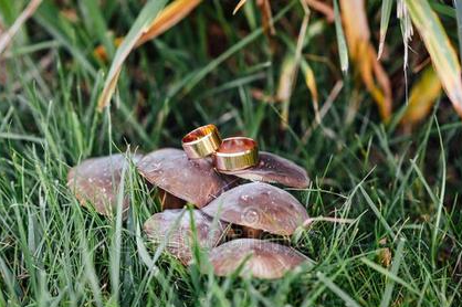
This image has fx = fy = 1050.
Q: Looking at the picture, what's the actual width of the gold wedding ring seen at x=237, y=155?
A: 0.9 inches
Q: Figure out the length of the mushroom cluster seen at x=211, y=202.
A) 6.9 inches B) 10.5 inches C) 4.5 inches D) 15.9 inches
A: C) 4.5 inches
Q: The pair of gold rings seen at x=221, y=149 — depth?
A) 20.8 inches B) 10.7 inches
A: A) 20.8 inches
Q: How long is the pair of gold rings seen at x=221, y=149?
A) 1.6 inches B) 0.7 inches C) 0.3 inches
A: A) 1.6 inches
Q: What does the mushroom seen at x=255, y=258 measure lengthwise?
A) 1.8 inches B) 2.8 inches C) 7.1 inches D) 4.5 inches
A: A) 1.8 inches
